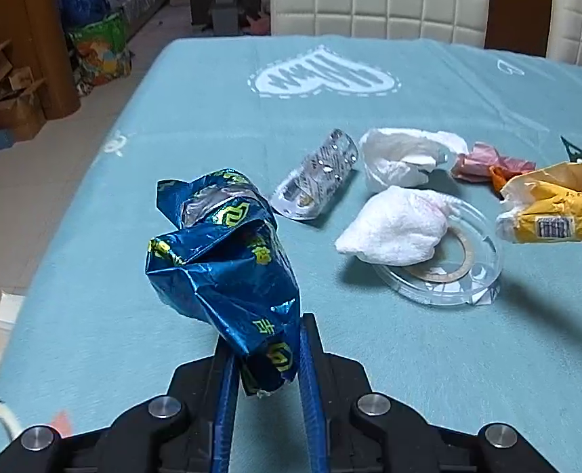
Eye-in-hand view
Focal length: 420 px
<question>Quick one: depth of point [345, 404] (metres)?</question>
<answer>Roughly 0.080 m.</answer>
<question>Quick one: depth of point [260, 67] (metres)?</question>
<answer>Roughly 0.457 m.</answer>
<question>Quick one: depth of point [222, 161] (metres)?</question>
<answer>Roughly 0.314 m.</answer>
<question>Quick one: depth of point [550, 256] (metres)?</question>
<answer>Roughly 0.245 m.</answer>
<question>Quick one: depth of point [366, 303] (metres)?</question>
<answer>Roughly 0.220 m.</answer>
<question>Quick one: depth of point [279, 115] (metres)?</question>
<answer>Roughly 0.370 m.</answer>
